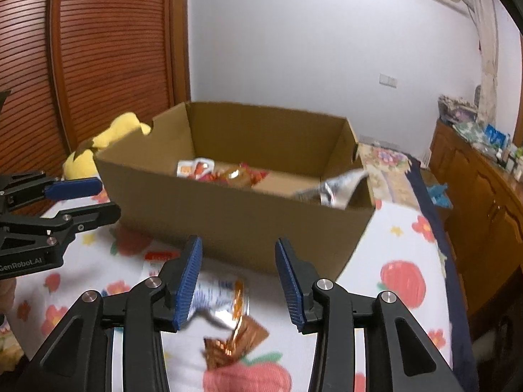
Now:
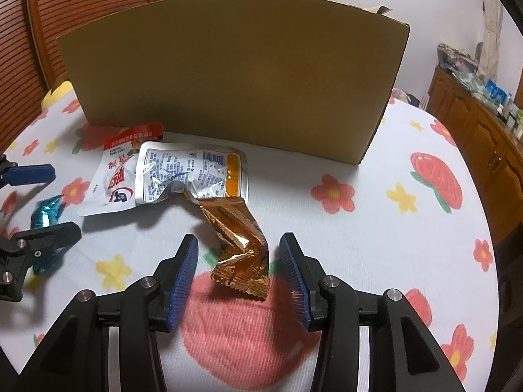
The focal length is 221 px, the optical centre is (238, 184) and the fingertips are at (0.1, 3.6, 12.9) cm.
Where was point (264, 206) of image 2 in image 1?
[259, 320]
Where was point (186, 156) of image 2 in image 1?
[207, 283]
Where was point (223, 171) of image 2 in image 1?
[232, 295]
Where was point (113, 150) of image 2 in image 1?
[153, 263]
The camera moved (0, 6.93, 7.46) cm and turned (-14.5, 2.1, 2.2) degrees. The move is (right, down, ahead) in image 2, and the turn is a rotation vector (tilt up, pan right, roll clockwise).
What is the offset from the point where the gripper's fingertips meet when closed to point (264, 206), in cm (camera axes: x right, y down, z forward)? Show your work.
Same point in image 1: (259, 320)
Lens distortion: too large to triangulate
Depth by eye ≈ 14.4 cm
Right of the camera = (x - centre x) * depth / focal length = (264 - 238) * 14.4 / 221 = 1.7 cm
Down from the camera = (y - centre y) * depth / focal length = (206 - 184) * 14.4 / 221 = 1.4 cm
Offset = (right, down, depth) - fingertips = (1.7, 1.4, 14.4) - (0.1, 3.6, 12.9) = (1.6, -2.2, 1.5) cm
Is that point where the fingertips would close? no
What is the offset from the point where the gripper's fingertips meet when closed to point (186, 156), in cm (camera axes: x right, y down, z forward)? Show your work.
Same point in image 1: (207, 283)
Lens distortion: too large to triangulate
Depth by eye ≈ 15.2 cm
Right of the camera = (x - centre x) * depth / focal length = (186 - 238) * 15.2 / 221 = -3.6 cm
Down from the camera = (y - centre y) * depth / focal length = (156 - 184) * 15.2 / 221 = -1.9 cm
Offset = (right, down, depth) - fingertips = (-3.6, -1.9, 15.2) - (0.1, 3.6, 12.9) = (-3.7, -5.5, 2.3) cm
Is that point where the fingertips would close? no
